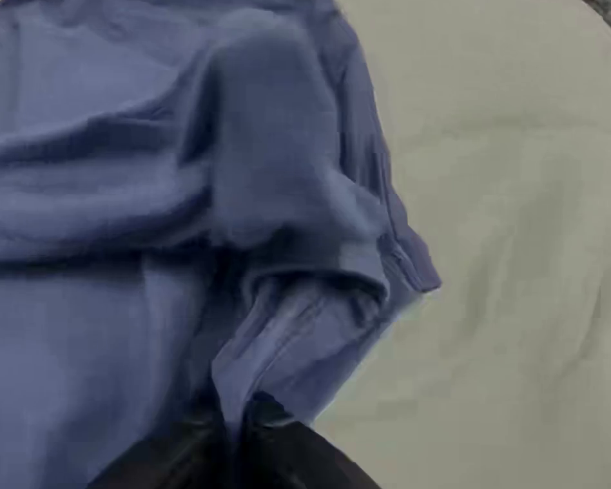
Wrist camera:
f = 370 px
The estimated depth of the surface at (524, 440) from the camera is 11 centimetres.
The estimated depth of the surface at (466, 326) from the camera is 13 centimetres.
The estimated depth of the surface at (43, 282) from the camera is 16 centimetres.
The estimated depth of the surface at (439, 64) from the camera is 21 centimetres.
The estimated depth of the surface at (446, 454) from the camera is 10 centimetres.
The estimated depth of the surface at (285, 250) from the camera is 16 centimetres.
